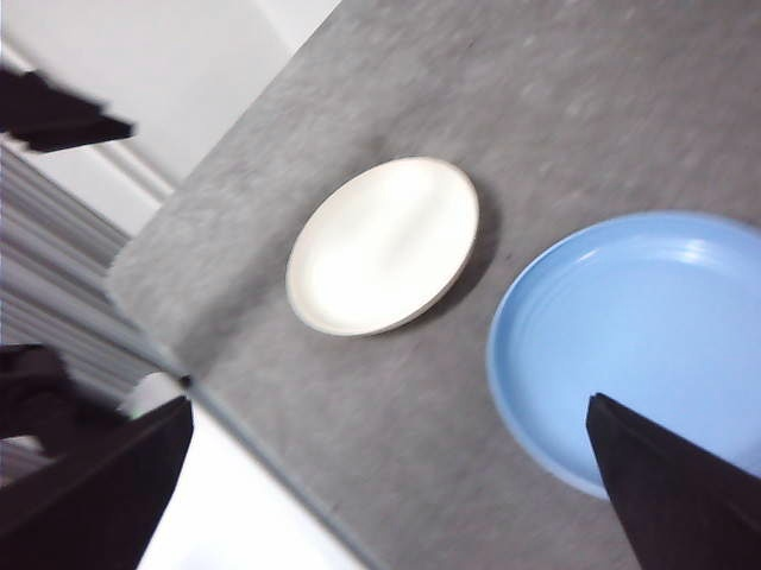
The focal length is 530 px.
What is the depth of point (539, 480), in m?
0.347
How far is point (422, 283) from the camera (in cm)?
46.6
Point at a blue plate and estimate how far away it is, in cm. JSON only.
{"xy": [642, 344], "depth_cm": 35.5}
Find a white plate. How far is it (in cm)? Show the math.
Pixel: (383, 244)
Edges: (307, 324), (460, 171)
Apparent size = sqrt((460 - 307)**2 + (324 - 171)**2) = 216 px
Actual size ~ 19.9 cm
Depth = focal length * actual size / apparent size = 530 * 19.9 / 216 = 48.8 cm
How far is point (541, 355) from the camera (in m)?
0.379
